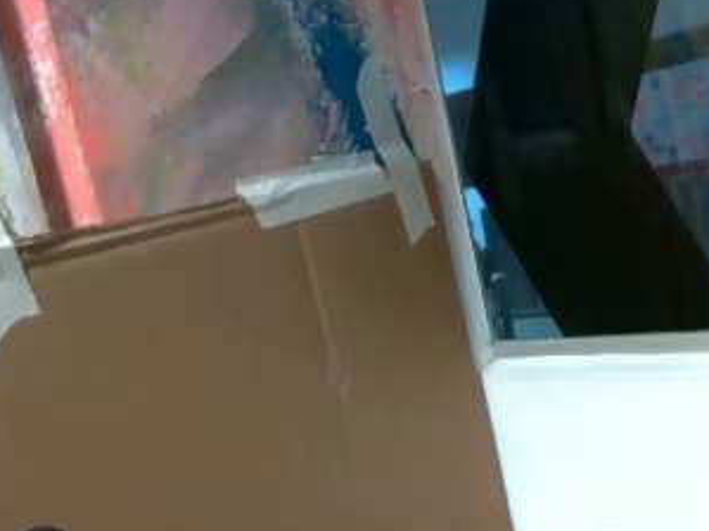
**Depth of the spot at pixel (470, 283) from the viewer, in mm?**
889

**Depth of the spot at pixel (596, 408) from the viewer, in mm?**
817

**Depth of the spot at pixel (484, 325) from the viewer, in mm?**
897

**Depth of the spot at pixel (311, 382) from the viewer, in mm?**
698

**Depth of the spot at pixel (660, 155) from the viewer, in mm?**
748

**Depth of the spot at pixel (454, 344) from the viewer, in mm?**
861

